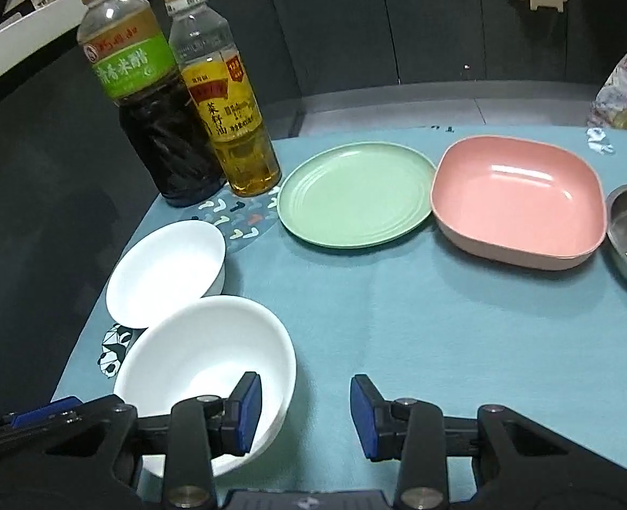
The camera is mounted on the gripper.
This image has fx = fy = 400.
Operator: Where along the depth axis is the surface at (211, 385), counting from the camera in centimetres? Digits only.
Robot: 25.1
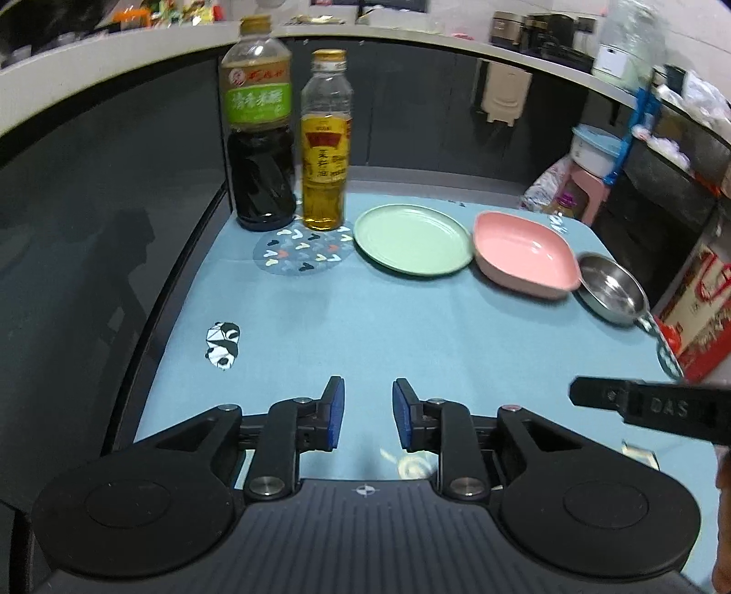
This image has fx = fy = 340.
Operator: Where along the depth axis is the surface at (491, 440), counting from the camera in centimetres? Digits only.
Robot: 9.2
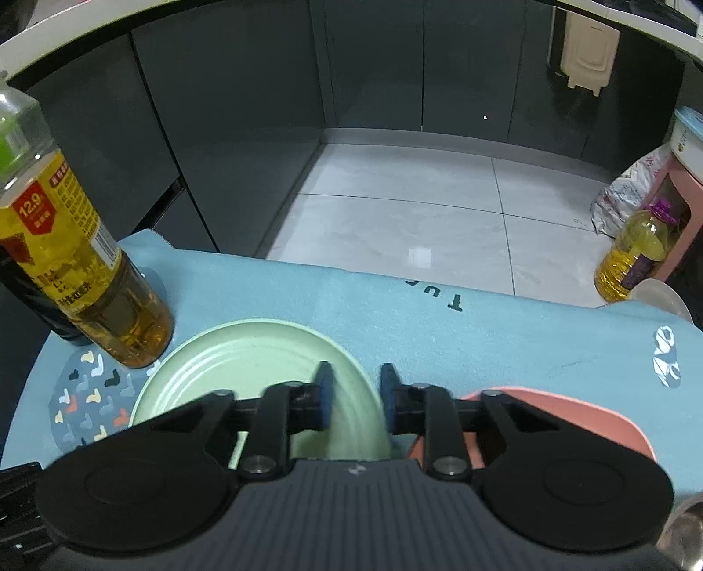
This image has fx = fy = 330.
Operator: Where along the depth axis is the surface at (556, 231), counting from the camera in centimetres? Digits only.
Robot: 95.7
